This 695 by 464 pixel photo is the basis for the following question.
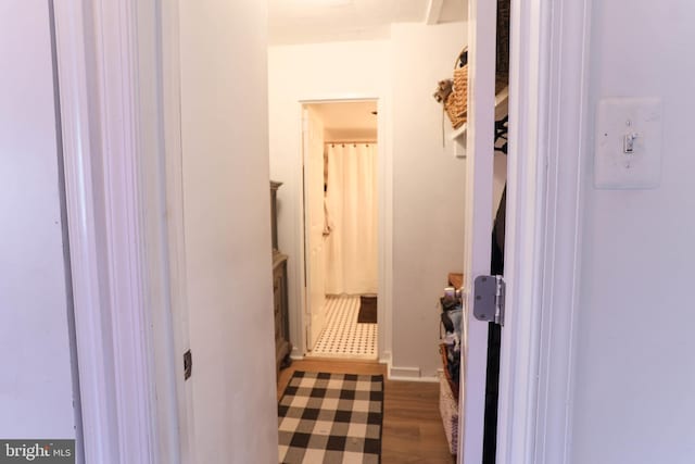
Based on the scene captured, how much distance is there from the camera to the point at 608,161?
558mm

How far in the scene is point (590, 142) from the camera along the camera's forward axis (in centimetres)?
56

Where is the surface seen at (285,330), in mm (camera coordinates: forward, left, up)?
(2932, 505, -799)

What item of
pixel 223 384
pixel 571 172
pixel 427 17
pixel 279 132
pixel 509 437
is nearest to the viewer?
pixel 571 172

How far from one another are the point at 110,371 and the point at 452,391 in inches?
63.1

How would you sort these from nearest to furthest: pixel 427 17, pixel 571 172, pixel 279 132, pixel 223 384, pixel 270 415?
1. pixel 571 172
2. pixel 223 384
3. pixel 270 415
4. pixel 427 17
5. pixel 279 132

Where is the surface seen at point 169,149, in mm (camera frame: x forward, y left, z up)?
(694, 340, 158)

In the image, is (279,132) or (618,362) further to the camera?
(279,132)

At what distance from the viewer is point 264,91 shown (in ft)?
4.71

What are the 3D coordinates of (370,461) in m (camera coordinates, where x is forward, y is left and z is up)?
(1.83, -0.12, -1.16)

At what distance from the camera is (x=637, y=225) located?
0.56m

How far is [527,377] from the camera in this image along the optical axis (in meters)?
0.61

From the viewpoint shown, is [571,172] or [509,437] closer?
[571,172]

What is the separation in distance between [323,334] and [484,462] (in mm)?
2567

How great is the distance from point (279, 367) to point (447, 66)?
2446 millimetres

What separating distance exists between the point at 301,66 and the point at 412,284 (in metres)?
1.82

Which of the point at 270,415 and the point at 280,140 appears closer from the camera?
the point at 270,415

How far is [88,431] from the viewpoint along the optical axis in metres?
0.63

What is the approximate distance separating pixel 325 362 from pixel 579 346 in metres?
2.57

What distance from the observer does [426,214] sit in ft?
8.34

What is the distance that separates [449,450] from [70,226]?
2.00 m

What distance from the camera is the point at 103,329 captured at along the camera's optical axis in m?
0.61

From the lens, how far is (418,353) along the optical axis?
2.64 metres
